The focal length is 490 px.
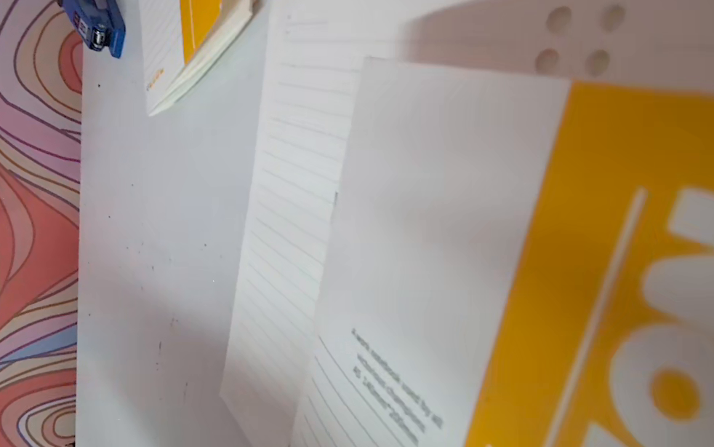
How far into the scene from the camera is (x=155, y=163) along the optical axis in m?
0.388

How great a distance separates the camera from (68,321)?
65.5 cm

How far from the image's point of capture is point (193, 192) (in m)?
0.332

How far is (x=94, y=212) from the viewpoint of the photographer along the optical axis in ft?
1.809

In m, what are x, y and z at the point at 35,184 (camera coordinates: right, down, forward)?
(-0.459, -0.053, 0.623)

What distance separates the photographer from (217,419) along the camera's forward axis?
11.85 inches

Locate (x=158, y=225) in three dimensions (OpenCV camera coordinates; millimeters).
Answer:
(-167, 1, 384)

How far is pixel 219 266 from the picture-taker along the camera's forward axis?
30.1cm

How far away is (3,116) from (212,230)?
0.505 m

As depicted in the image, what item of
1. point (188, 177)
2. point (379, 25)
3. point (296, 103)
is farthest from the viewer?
point (188, 177)

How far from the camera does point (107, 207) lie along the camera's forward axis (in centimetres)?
50.8

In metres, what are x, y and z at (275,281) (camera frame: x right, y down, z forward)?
(-0.043, 0.027, 0.245)

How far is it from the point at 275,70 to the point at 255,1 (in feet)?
0.171

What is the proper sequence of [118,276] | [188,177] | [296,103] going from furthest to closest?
[118,276] → [188,177] → [296,103]

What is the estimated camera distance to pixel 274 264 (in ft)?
0.811

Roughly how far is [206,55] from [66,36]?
503 millimetres

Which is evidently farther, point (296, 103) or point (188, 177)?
point (188, 177)

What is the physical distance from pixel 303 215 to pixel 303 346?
0.186 feet

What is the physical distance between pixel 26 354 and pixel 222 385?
51.0cm

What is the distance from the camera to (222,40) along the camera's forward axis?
0.283 m

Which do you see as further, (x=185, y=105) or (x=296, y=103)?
(x=185, y=105)

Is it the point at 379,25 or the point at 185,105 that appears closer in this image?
the point at 379,25

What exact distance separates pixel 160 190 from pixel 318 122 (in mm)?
218
